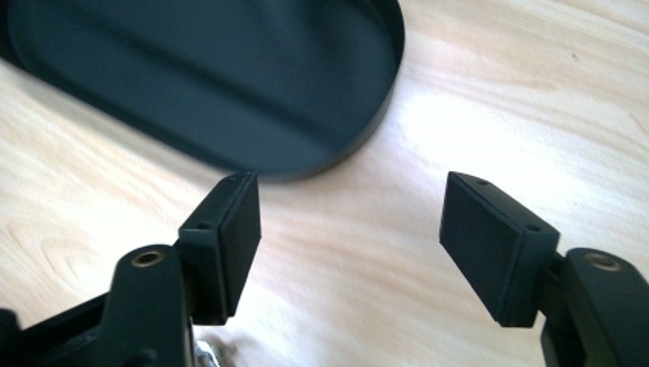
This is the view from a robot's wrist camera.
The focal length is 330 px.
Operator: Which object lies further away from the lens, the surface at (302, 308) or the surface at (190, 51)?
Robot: the surface at (190, 51)
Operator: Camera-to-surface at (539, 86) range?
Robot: ~19.5 centimetres
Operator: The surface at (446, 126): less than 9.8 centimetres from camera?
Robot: nope
